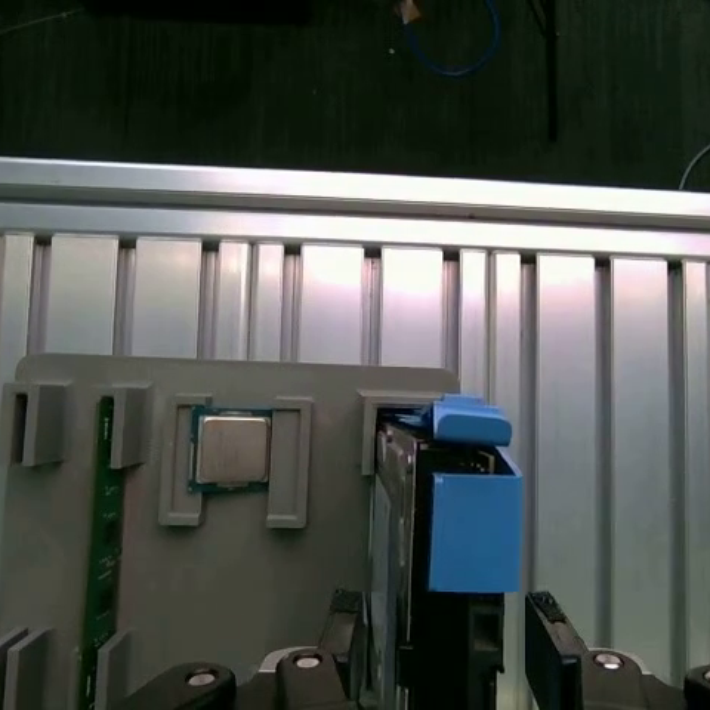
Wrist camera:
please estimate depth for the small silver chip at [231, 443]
26.4 cm
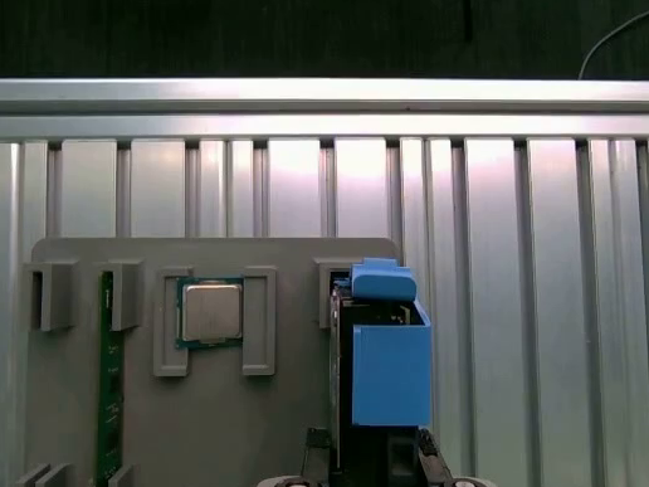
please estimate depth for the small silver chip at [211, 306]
26.9 cm
